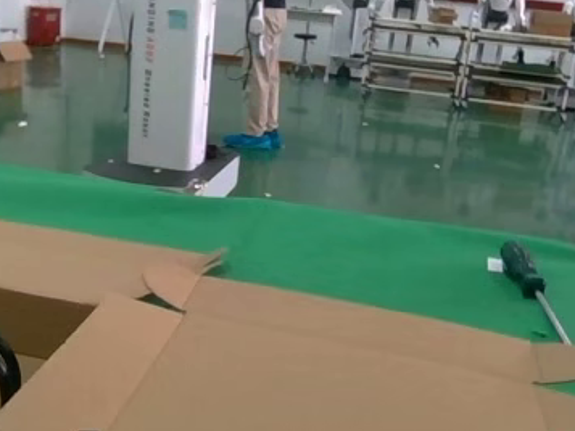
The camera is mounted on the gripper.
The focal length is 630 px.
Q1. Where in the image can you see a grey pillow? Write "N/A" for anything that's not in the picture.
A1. N/A

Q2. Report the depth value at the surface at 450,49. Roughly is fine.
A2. 5.7 m

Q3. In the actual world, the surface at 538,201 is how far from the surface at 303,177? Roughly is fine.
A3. 1.3 m

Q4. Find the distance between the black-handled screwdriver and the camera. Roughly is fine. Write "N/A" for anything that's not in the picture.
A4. 0.6 m

